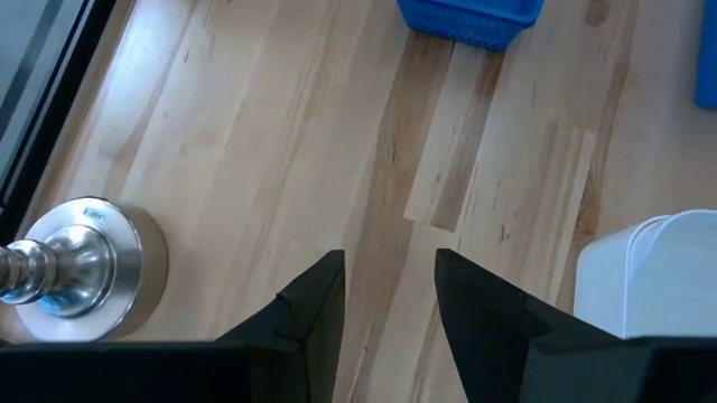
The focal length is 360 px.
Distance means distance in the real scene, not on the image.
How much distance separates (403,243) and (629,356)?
0.852 feet

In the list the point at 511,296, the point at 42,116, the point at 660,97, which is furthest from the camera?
the point at 42,116

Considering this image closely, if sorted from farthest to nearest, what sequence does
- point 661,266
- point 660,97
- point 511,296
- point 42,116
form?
point 42,116
point 660,97
point 661,266
point 511,296

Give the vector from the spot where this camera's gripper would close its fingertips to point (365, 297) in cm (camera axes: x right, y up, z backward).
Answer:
(-0.6, -5.6, -18.7)

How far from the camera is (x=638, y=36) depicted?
0.302 meters

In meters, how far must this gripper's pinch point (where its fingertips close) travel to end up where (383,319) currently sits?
0.196

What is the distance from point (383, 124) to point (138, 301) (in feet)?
0.835

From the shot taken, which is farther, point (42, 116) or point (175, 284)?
point (42, 116)

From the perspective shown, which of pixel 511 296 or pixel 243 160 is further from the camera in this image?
pixel 243 160

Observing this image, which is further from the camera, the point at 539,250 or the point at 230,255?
the point at 230,255

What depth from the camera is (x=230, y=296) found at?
311 millimetres

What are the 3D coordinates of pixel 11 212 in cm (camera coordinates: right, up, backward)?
(-33.7, -0.7, -34.6)

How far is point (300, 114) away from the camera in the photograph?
0.330 metres

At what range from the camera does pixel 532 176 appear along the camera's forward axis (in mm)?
295

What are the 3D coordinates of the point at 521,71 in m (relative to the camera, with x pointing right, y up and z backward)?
(0.138, 0.115, -0.310)

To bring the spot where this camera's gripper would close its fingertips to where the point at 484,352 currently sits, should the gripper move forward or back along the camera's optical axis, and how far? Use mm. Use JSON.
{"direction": "back", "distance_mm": 35}

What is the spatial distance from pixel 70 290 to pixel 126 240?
5.3 cm

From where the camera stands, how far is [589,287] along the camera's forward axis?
25.1 centimetres

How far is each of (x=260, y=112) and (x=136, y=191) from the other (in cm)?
13.9

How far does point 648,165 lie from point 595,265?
107 mm

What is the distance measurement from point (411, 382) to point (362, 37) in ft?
0.986

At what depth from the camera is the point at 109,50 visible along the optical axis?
0.369 metres

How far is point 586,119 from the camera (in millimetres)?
297

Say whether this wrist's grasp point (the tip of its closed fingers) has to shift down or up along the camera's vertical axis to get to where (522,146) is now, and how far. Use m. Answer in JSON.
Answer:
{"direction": "up", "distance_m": 0.068}

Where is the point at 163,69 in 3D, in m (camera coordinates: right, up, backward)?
(-0.197, 0.134, -0.357)

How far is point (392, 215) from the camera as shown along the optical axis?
30.4 centimetres

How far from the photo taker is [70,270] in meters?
0.278
